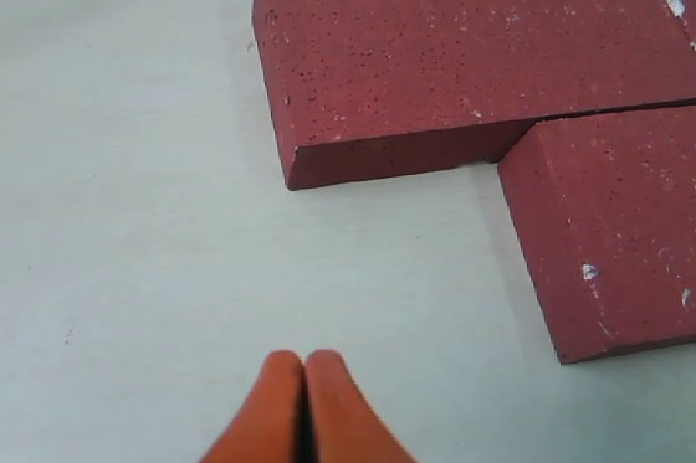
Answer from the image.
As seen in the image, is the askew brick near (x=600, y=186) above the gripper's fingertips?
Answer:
Yes.
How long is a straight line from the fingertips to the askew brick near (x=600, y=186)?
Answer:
I estimate 0.25 m.
